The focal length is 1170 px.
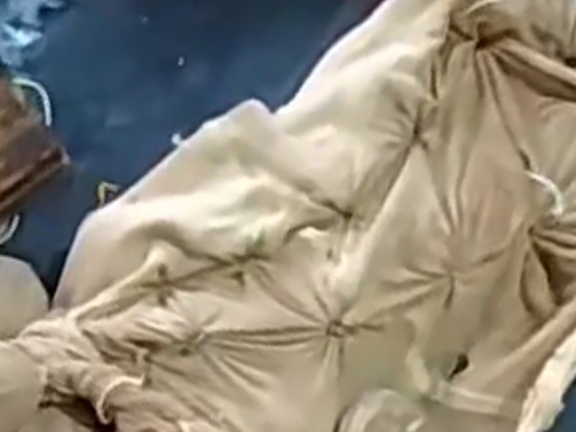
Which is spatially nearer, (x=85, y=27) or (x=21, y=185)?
(x=21, y=185)

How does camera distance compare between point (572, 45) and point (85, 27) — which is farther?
point (85, 27)

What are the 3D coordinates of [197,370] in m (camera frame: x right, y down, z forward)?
(-0.027, 0.046, 0.354)

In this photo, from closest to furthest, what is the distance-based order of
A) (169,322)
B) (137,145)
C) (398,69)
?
(169,322) → (398,69) → (137,145)

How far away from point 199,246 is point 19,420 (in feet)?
0.240

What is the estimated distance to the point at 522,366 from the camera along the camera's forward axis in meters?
0.364

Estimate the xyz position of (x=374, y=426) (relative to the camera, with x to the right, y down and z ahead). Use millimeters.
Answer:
(25, 60, 339)

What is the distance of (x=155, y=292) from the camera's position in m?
0.364

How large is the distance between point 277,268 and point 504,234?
0.072m

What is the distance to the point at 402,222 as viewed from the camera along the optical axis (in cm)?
37.0

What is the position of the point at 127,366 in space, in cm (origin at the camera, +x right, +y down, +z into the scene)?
(-4.7, 4.4, 34.7)

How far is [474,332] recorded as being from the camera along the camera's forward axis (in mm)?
372

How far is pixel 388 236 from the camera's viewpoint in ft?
1.205

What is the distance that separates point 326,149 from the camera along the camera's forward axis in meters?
0.381

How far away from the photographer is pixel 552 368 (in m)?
0.348

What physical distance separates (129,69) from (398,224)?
0.424 ft

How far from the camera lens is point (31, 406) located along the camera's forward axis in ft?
1.114

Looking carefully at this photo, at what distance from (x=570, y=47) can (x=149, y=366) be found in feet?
0.581

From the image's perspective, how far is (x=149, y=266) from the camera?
363mm

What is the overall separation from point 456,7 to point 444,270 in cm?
8.9

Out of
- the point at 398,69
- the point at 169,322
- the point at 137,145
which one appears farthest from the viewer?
the point at 137,145

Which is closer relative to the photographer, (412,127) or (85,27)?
(412,127)

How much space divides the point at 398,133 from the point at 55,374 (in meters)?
0.134
